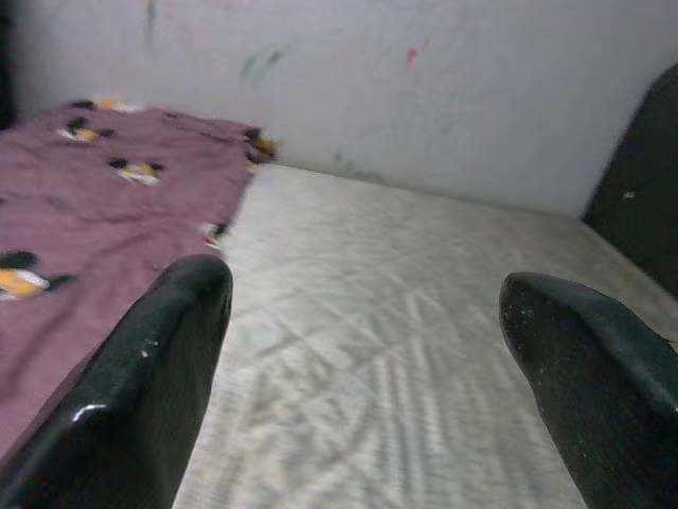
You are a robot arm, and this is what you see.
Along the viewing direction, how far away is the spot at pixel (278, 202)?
1.10 m
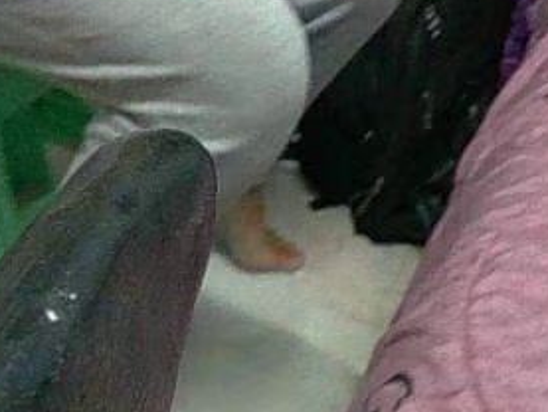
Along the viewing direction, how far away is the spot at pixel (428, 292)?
0.60 m
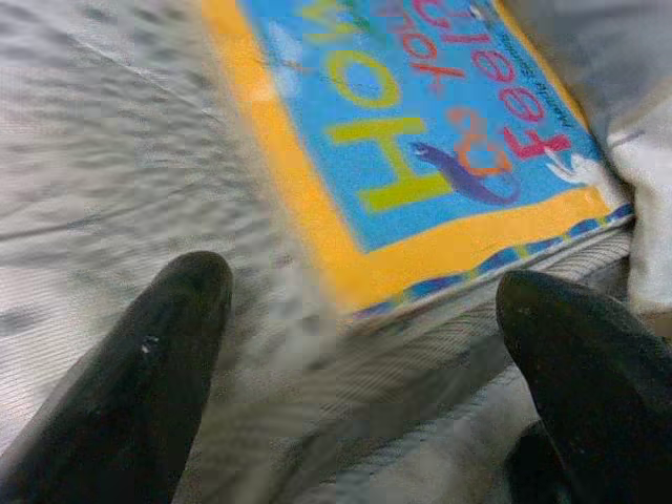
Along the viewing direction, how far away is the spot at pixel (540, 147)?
0.18 m
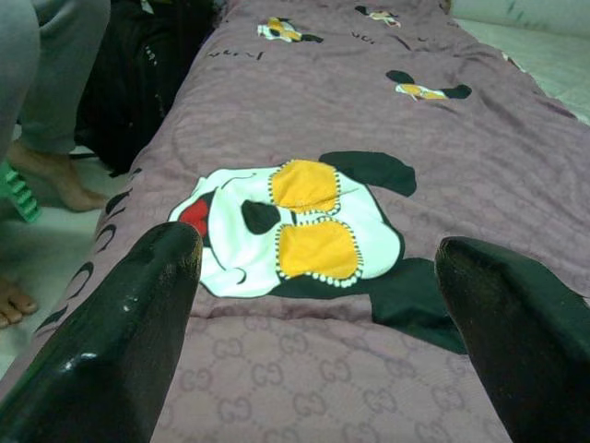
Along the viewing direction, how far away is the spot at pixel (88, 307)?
0.06 m
